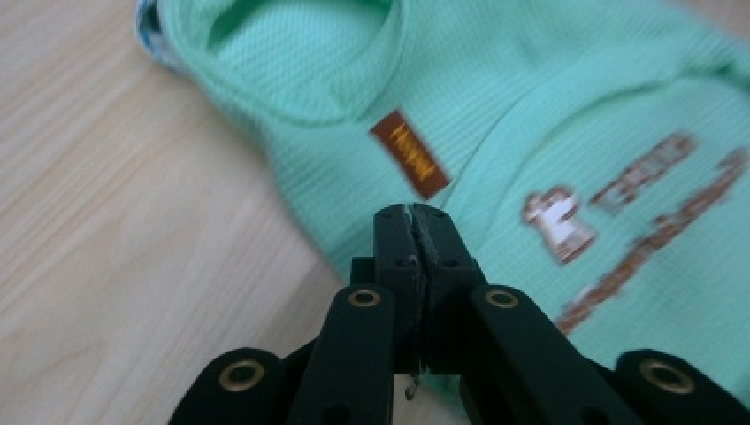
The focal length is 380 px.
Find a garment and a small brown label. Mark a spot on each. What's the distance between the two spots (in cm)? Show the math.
Garment: at (566, 114), depth ≈ 11.6 cm
Small brown label: at (409, 165), depth ≈ 10.4 cm
Difference in the image plane ≈ 5.2 cm
Depth difference = 11.6 - 10.4 = 1.2 cm
Straight-line distance = sqrt(difference in the image plane^2 + depth difference^2) = sqrt(5.2^2 + 1.2^2) = 5.3 cm
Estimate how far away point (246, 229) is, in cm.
12.1
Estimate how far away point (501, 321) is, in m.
0.064
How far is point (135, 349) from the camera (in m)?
0.108
